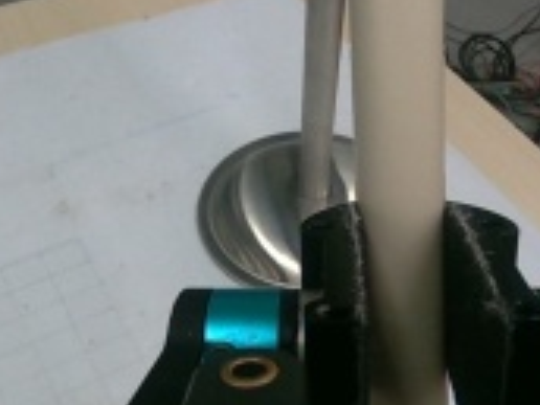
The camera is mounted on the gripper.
> Can you tell me which is farther away, the point at <208, 139> or the point at <114, 403>?
The point at <208, 139>
> Can you tell me which is farther away, the point at <481, 372> or the point at <290, 127>?
The point at <290, 127>
> Can you tell me which is farther away, the point at <1, 45> or the point at <406, 105>?
The point at <1, 45>
> What's the distance from my viewpoint to the point at <375, 1>?
92 mm
> Any idea how far the point at <481, 372> is from the point at <208, 139>?
429 mm
> How much is the distance from the point at <114, 403> to the point at <375, 1>?
316 mm
